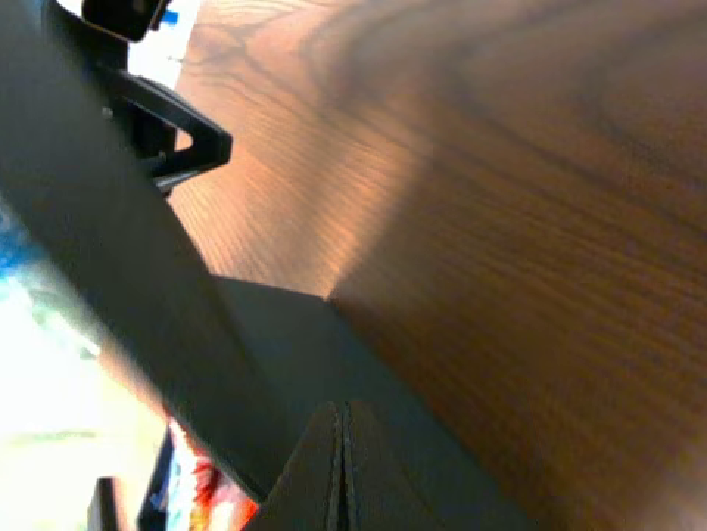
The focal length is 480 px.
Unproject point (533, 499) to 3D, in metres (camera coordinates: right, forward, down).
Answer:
(0.069, 0.185, 0.090)

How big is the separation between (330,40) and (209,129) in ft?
0.651

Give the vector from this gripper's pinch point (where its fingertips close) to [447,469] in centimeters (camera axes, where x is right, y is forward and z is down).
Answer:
(4.2, 10.3, 5.0)

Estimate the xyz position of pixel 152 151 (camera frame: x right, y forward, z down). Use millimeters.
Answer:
(-113, 264, -64)

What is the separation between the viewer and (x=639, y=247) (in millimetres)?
171

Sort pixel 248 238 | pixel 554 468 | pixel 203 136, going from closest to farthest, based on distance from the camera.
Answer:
1. pixel 554 468
2. pixel 203 136
3. pixel 248 238

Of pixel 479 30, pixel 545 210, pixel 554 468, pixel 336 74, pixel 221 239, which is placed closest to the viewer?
pixel 554 468

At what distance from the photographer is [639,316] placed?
0.167m

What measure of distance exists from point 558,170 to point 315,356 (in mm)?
140

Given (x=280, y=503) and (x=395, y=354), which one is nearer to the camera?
(x=280, y=503)

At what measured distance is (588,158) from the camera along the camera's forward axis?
0.633ft

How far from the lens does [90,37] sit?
245 millimetres

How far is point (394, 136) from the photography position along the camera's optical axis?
11.68 inches

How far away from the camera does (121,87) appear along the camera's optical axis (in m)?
0.237

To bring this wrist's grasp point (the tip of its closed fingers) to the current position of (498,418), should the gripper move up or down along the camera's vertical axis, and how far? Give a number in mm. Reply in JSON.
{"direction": "down", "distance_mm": 30}

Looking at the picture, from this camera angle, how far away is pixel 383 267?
28.2cm

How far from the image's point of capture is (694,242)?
0.159m

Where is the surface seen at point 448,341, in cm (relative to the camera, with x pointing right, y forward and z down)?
(4.6, 23.3, 3.7)

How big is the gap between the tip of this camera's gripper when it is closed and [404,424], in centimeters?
13.3

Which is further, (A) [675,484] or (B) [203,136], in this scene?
(B) [203,136]

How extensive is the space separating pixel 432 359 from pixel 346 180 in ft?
0.474

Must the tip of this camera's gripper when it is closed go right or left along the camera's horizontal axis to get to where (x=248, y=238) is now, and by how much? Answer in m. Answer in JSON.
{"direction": "left", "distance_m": 0.095}

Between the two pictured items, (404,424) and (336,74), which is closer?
(404,424)

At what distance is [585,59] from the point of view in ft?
0.660

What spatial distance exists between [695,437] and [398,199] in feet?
0.587

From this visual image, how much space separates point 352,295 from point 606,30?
186 mm
